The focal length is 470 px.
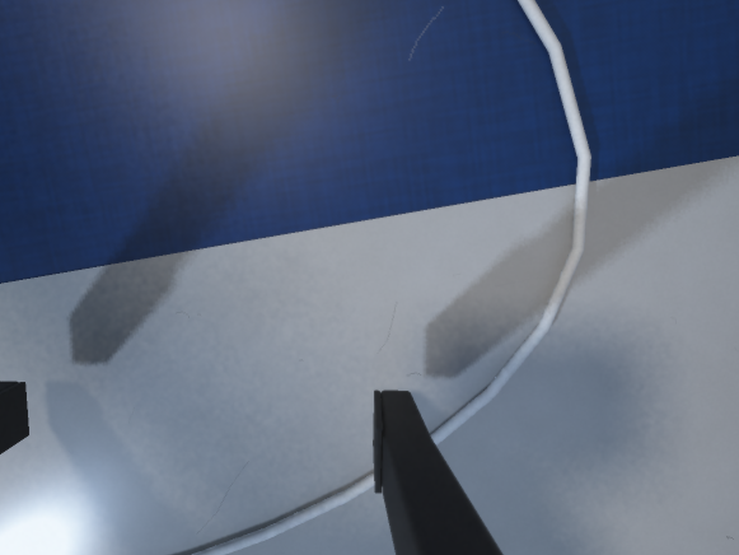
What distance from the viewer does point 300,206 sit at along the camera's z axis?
0.13m

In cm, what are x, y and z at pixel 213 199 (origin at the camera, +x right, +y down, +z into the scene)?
(-4.3, -2.2, 13.0)

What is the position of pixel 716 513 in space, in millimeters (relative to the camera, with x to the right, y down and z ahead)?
(103, 70, 144)

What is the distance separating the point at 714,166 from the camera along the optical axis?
0.13 m

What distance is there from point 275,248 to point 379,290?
0.104ft

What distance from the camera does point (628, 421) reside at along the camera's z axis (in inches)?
5.50

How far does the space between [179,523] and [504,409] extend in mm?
105

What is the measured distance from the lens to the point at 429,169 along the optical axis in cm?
12.9

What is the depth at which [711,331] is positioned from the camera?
13.5cm

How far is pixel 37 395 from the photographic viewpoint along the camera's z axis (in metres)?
0.14

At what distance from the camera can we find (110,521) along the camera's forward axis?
14.5 cm

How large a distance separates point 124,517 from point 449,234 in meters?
0.13

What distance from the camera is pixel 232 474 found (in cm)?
14.2

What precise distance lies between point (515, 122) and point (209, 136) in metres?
0.08

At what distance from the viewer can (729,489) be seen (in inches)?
5.62

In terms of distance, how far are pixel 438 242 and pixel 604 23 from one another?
0.07 metres

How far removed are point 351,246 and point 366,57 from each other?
50mm

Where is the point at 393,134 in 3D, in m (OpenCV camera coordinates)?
(0.007, -0.039, 0.128)
